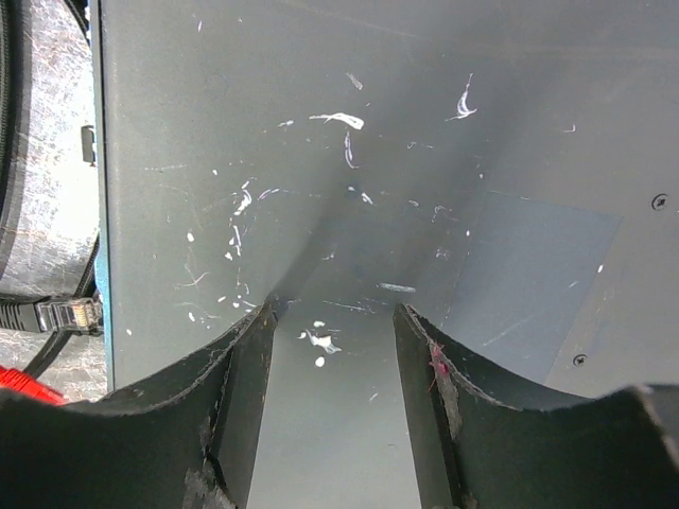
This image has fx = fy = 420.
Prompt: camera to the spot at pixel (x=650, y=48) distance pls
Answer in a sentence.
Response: The estimated depth of the spot at pixel (x=650, y=48) from the camera is 12.3 centimetres.

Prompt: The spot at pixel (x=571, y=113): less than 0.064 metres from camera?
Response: no

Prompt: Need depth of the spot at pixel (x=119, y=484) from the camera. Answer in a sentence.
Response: The spot at pixel (x=119, y=484) appears at a camera distance of 5.2 centimetres.

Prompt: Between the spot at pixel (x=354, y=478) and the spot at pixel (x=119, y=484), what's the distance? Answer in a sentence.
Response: The vector from the spot at pixel (x=354, y=478) to the spot at pixel (x=119, y=484) has a length of 16.4 centimetres.

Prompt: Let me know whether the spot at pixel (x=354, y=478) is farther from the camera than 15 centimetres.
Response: yes

